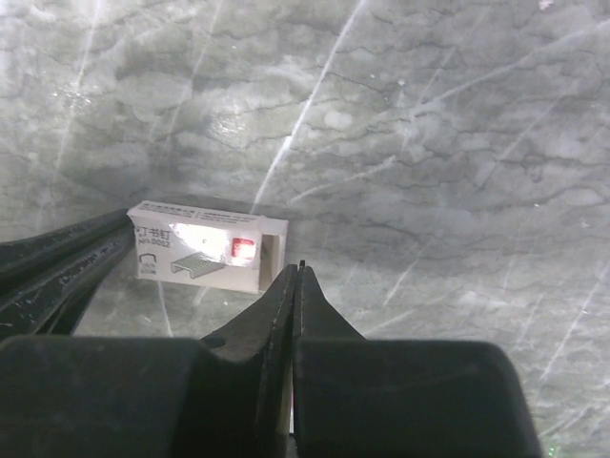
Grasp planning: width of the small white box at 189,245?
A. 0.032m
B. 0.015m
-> A
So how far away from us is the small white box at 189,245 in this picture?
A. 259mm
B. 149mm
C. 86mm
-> B
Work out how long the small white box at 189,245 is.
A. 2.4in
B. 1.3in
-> A
